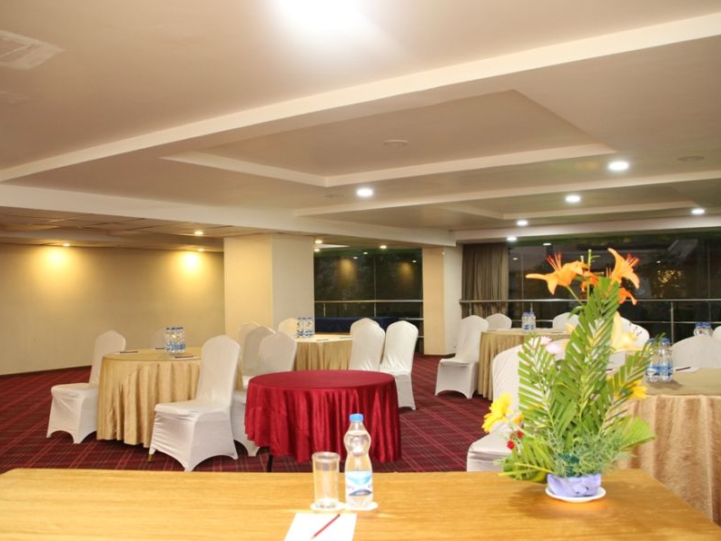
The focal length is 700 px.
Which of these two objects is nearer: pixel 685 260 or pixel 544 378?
pixel 544 378

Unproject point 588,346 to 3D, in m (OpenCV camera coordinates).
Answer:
(0.61, 0.20, 1.85)

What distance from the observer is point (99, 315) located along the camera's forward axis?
42.6 ft

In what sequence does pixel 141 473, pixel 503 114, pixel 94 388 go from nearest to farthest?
pixel 141 473 < pixel 503 114 < pixel 94 388

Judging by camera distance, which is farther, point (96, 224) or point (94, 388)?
point (96, 224)

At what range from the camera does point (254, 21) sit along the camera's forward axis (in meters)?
3.18

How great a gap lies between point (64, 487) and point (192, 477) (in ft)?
1.27

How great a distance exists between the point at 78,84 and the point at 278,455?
267 centimetres

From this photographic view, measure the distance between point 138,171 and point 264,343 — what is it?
1973mm

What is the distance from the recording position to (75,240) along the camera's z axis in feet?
36.5

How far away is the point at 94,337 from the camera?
42.3 ft

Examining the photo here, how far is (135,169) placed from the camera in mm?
6319

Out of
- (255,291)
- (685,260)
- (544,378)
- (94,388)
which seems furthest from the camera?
(685,260)

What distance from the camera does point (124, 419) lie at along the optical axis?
618 centimetres

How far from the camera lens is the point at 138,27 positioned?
3.23m

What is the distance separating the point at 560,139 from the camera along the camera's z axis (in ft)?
19.5

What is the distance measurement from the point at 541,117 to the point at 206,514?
4.17 metres

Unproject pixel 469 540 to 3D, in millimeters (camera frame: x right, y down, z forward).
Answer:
(263, 650, 1672)

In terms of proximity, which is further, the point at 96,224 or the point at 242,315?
the point at 242,315

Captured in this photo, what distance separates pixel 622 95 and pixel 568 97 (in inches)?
12.2

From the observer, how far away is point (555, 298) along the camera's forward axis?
14.1 metres

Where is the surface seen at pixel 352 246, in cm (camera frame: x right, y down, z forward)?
(-16, -51, 1474)

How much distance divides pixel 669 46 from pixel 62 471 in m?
3.15
